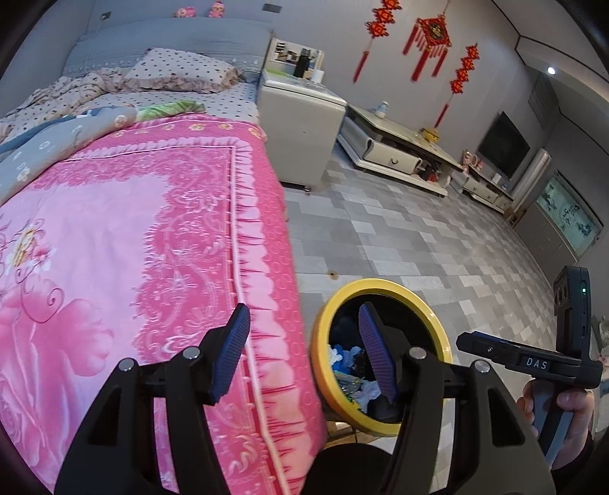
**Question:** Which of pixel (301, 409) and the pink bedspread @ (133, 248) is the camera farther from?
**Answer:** The pink bedspread @ (133, 248)

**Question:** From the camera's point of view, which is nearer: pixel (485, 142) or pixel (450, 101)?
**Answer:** Pixel (450, 101)

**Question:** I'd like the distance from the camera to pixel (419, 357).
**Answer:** 72mm

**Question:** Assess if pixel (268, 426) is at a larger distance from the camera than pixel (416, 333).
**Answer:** No

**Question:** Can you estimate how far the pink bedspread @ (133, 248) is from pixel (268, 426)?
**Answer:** 270mm

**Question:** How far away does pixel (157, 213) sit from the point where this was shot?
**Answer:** 303mm

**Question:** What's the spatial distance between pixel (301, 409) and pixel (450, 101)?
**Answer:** 3282mm

